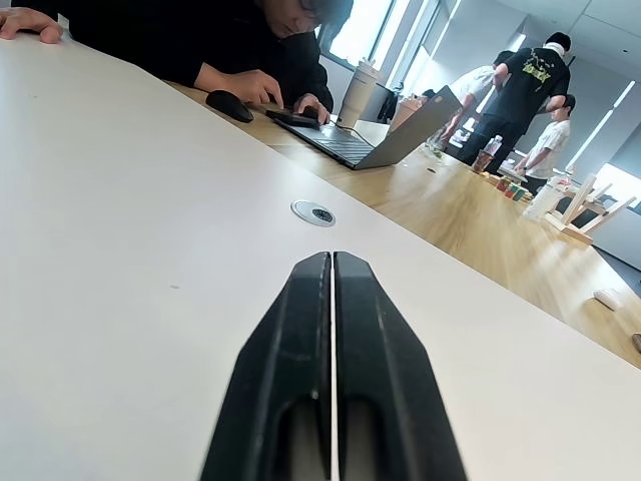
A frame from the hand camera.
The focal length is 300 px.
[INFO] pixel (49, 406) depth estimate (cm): 13.2
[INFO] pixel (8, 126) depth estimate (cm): 29.0
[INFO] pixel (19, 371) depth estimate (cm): 13.8
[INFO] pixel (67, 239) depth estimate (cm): 21.0
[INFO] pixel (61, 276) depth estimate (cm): 18.6
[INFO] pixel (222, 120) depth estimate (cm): 57.2
